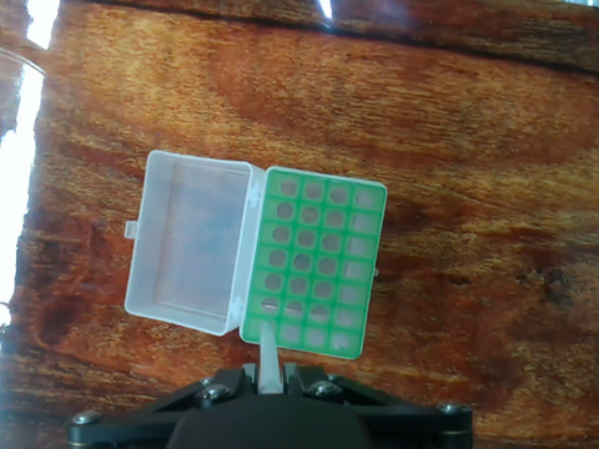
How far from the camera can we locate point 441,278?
1.747 ft

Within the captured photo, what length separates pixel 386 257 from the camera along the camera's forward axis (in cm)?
52.9

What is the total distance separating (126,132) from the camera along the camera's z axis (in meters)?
0.512

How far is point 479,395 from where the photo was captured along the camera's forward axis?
0.538 meters

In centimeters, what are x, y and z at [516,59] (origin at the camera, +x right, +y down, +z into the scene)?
(20.0, -15.3, 53.0)

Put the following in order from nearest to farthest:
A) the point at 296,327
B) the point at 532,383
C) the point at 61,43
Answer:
1. the point at 296,327
2. the point at 61,43
3. the point at 532,383

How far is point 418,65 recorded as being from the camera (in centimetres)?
52.5

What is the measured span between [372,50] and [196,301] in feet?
0.913

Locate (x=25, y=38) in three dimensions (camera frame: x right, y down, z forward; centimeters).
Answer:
(-24.9, -16.9, 50.4)

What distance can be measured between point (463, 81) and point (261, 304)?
0.962 ft

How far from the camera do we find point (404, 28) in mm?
523

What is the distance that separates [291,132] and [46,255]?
0.251 meters

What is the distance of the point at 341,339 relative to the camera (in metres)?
0.393

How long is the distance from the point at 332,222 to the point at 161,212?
0.154 metres

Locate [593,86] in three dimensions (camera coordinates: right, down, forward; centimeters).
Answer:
(27.2, -12.8, 53.4)

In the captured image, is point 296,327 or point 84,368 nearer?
point 296,327

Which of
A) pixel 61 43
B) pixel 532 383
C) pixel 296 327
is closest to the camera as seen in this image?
pixel 296 327

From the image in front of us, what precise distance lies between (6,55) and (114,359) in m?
0.294

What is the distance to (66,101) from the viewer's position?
1.667 ft

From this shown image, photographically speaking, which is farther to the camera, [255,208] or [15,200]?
[15,200]

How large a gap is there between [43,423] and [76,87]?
310mm

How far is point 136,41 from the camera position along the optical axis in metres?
0.510
